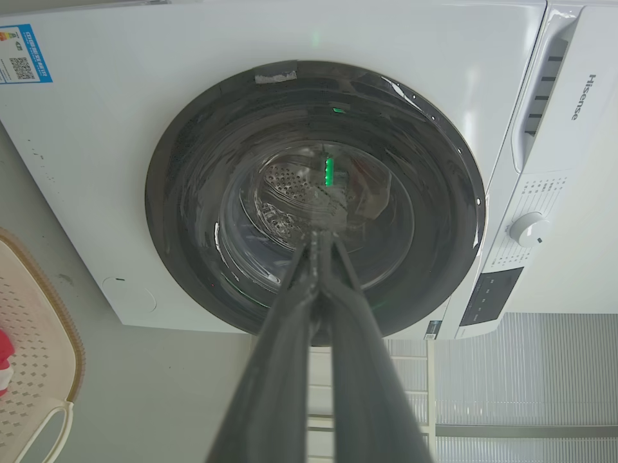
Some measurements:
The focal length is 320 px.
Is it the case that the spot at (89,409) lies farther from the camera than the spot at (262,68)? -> Yes
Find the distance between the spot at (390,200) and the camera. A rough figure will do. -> 19 in
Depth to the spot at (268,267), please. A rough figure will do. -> 23 in
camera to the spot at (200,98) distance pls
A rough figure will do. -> 15 in
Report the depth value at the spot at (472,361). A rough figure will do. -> 59 in
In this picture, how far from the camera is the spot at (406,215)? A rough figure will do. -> 19 in
